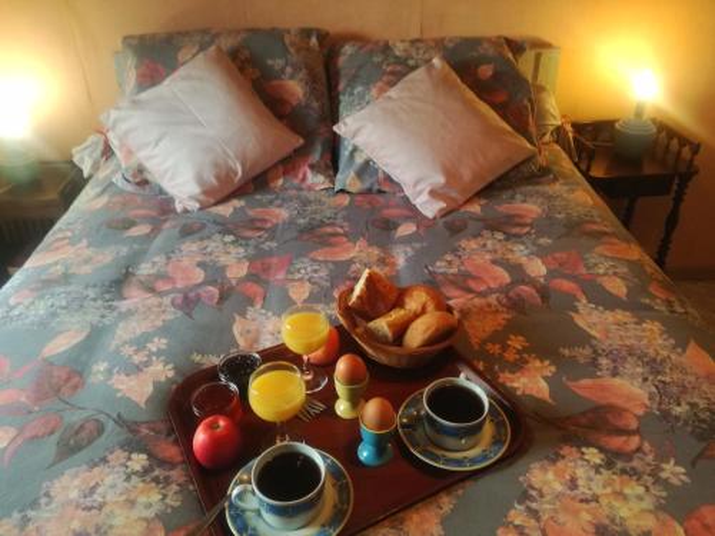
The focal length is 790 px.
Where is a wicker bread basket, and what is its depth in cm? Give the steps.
Position in the image: (386, 349)
Edge pixels: (338, 316), (429, 360)
Apparent size = √((429 − 338)² + (360 − 316)²) = 101 px
True size ≈ 16.8 cm
Depth = focal length × true size ÷ apparent size = 790 × 16.8 ÷ 101 = 131.4 cm
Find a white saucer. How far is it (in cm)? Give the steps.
Position in the image: (451, 458)
Edge pixels: (398, 428), (506, 446)
Apparent size = √((506 − 398)² + (446 − 428)²) = 109 px
True size ≈ 16.7 cm
Depth = focal length × true size ÷ apparent size = 790 × 16.7 ÷ 109 = 121.0 cm
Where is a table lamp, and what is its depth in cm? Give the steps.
Position in the image: (637, 125)
Edge pixels: (628, 157), (648, 70)
Apparent size = √((648 − 628)² + (157 − 70)²) = 89 px
True size ≈ 24.0 cm
Depth = focal length × true size ÷ apparent size = 790 × 24.0 ÷ 89 = 213.0 cm
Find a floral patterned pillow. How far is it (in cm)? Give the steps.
Position in the image: (270, 80)
Edge pixels: (125, 37), (331, 123)
Apparent size = √((331 − 125)² + (123 − 37)²) = 223 px
True size ≈ 55.9 cm
Depth = focal length × true size ÷ apparent size = 790 × 55.9 ÷ 223 = 198.0 cm
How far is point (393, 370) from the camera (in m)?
1.322
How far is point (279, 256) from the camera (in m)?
1.645
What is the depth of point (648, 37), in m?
2.160
